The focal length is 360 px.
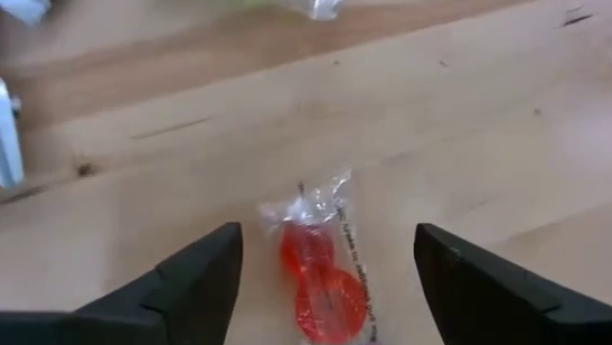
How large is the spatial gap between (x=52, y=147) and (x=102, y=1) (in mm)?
53

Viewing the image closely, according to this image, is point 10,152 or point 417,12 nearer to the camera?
point 10,152

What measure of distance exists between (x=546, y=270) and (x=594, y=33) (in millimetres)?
101

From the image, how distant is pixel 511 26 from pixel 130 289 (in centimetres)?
16.3

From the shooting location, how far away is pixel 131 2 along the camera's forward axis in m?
0.125

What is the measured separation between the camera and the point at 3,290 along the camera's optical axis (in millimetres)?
116

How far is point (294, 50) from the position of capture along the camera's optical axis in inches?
5.25

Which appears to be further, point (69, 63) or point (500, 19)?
point (500, 19)

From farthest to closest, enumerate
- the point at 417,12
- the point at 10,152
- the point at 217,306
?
the point at 417,12
the point at 10,152
the point at 217,306

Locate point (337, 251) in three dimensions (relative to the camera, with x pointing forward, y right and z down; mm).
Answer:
(134, 12, 29)

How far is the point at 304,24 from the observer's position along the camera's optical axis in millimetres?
134

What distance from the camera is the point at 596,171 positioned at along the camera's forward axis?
15.2 centimetres

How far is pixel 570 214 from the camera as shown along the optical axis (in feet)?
0.492

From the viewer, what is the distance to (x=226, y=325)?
0.091 meters

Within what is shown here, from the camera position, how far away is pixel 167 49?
12.6cm

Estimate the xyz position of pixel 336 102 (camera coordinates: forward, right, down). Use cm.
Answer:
(13.5, 1.1, -2.6)

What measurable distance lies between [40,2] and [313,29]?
91mm
